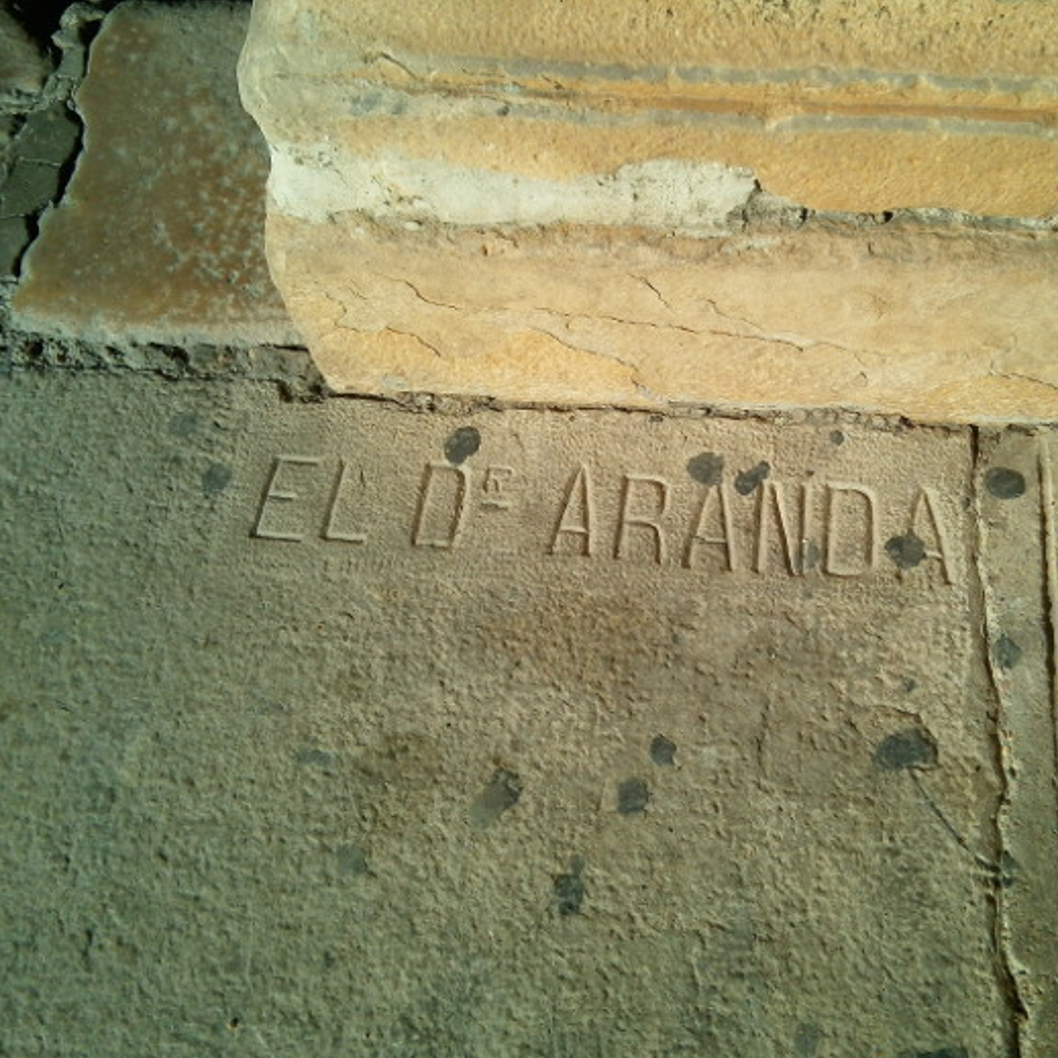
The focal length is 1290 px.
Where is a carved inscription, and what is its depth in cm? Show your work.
Location: (624, 516)
Opposite edges: (263, 498), (948, 535)
Size in the image = √((948 - 263)² + (535 - 498)²) = 686 px
Actual size ≈ 42.1 cm
Distance = focal length · actual size / size in the image = 1290 · 42.1 / 686 = 79.2 cm
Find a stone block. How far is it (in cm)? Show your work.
Location: (160, 192)
Opposite edges: (143, 339), (180, 5)
Size in the image = √((180 - 143)² + (339 - 5)²) = 336 px
Actual size ≈ 24.1 cm
Distance = focal length · actual size / size in the image = 1290 · 24.1 / 336 = 92.5 cm
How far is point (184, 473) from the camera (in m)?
0.81
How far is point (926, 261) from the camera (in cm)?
68.6
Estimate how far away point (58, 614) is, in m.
0.76
